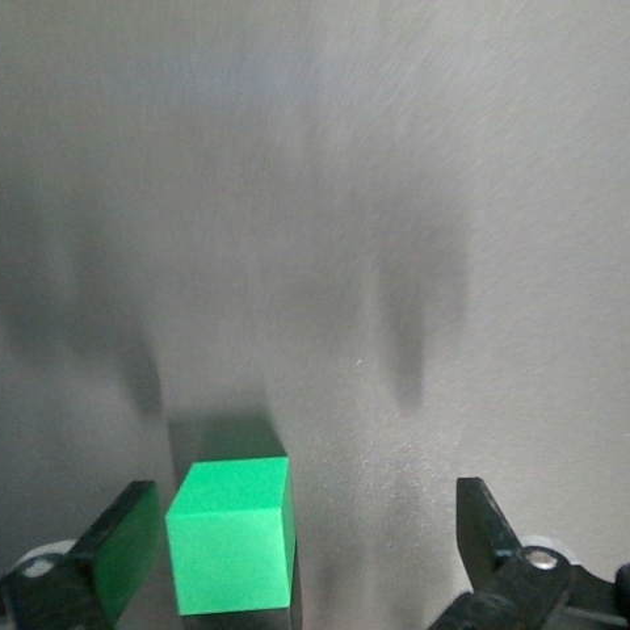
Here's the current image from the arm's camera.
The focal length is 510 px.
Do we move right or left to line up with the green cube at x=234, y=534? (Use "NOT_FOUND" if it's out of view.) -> left
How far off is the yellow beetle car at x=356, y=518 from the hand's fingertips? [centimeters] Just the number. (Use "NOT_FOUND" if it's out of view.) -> NOT_FOUND
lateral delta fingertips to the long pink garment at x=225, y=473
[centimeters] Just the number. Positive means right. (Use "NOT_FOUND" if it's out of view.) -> NOT_FOUND
